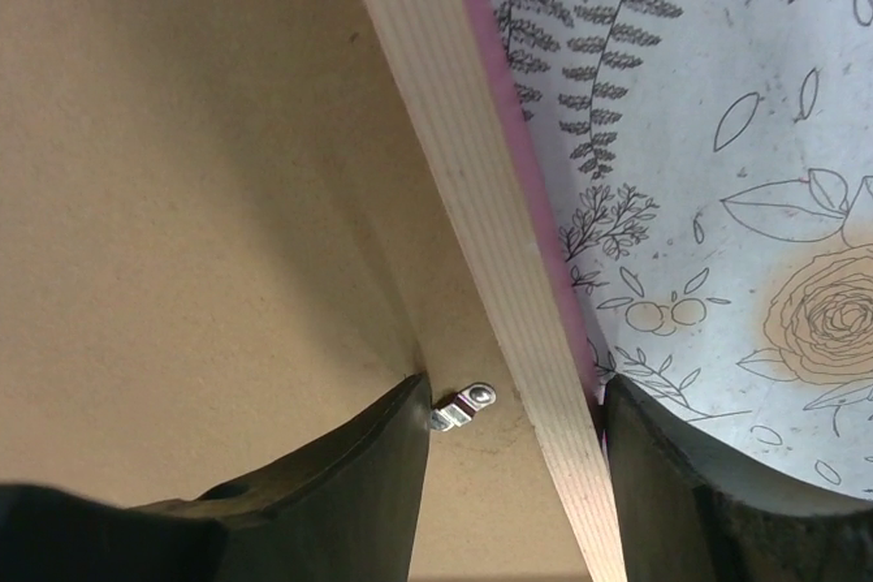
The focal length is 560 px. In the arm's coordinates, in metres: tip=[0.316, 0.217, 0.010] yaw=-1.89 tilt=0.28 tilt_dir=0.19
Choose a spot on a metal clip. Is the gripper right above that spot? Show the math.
Metal clip: at (463, 405)
Where the gripper would land: (516, 388)
Error right in the image ≈ -0.016 m
Error up in the image ≈ -0.010 m
Image right, in the arm's axes = (cos(yaw), sin(yaw)) = (cos(-1.89), sin(-1.89)) = (-0.314, -0.949)
Image up, in the arm's axes = (-sin(yaw), cos(yaw)) = (0.949, -0.314)
Move = error right × image right + error up × image up = -0.016 × (-0.314, -0.949) + (-0.010) × (0.949, -0.314) = (-0.004, 0.018) m
Goal = tip + move = (0.316, 0.217) + (-0.004, 0.018) = (0.312, 0.235) m
Length of the move = √((-0.004)² + 0.018²) = 0.018 m
Lined up (within 0.02 m)? 0.018 < 0.02, so yes
